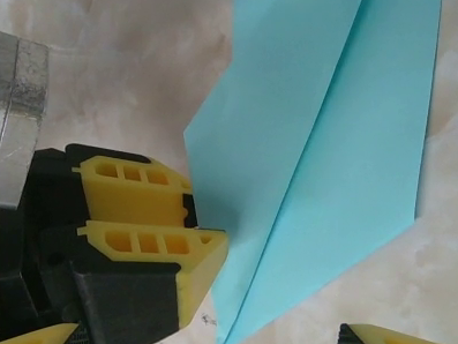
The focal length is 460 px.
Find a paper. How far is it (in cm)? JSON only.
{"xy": [305, 212], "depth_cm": 20.9}
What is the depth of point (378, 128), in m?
0.18
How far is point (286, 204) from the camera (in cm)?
21.6
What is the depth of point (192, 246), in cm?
17.9
